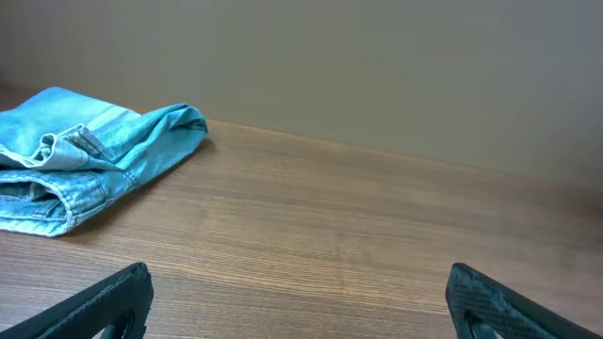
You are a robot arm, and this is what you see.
Give me the depth of the spot at column 374, row 298. Answer in metres. Tell me briefly.
Answer:
Roughly 0.309m.
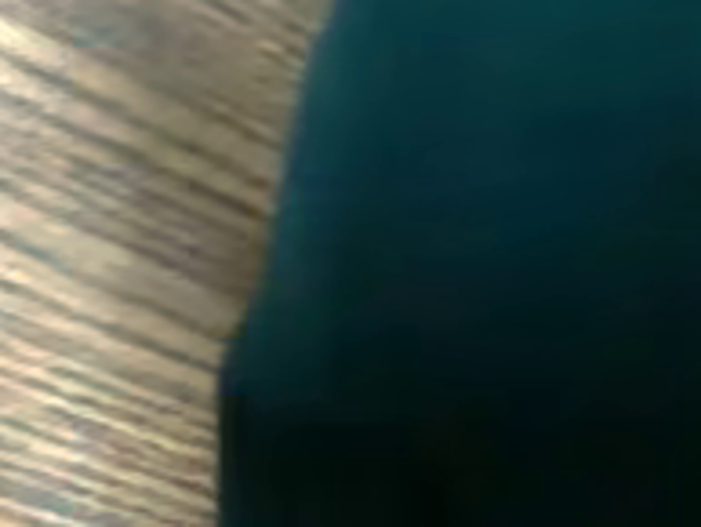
Give me the depth of the spot at column 470, row 85. Answer in metres. Tell me briefly.
Answer:
Roughly 0.095m.
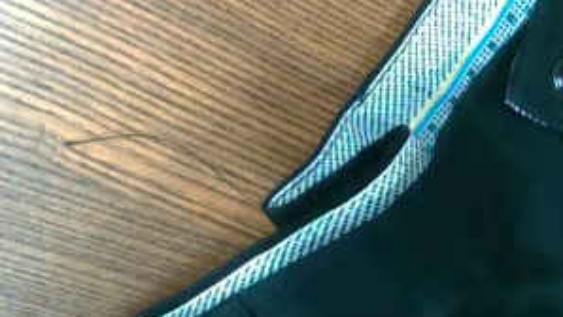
Give me the depth of the spot at column 548, row 274. Answer in metres. Tell me briefly.
Answer:
Roughly 0.198m.
